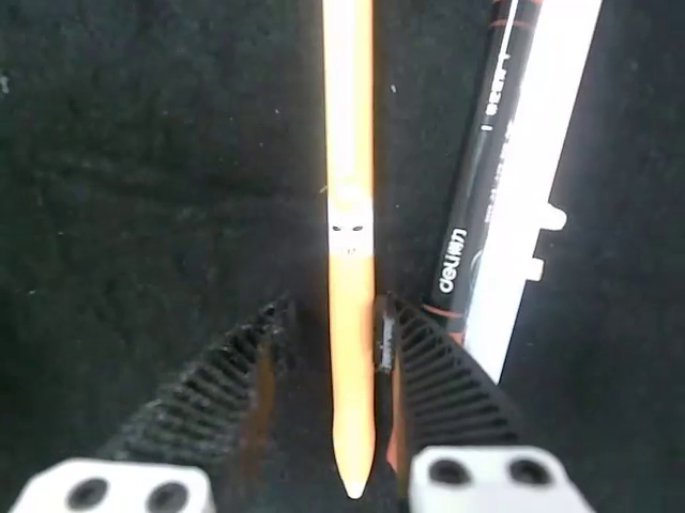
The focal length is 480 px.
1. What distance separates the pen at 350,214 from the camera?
121 mm
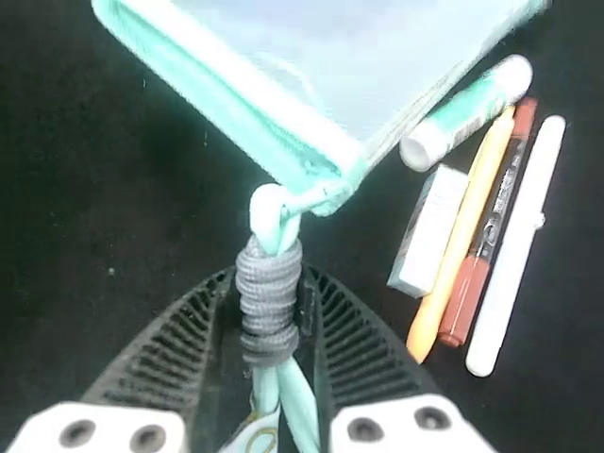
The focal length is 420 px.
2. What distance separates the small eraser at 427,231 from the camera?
195 mm
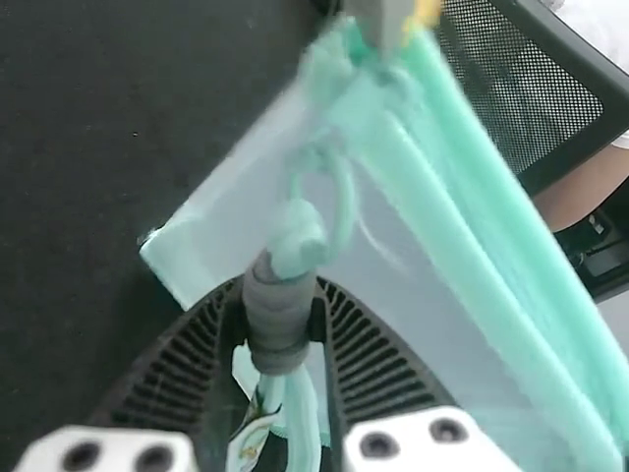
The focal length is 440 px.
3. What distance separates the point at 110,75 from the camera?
302 mm
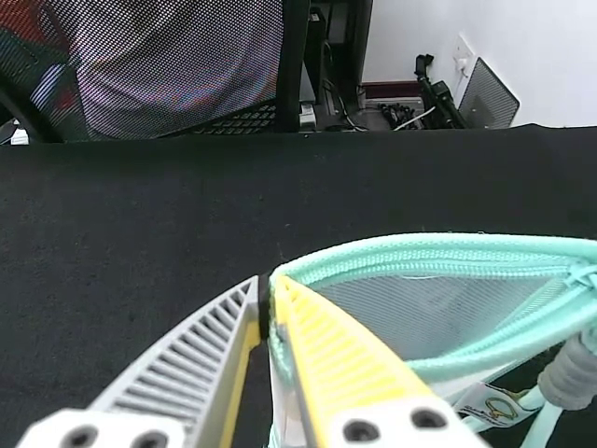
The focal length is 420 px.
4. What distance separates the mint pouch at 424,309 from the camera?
159 mm
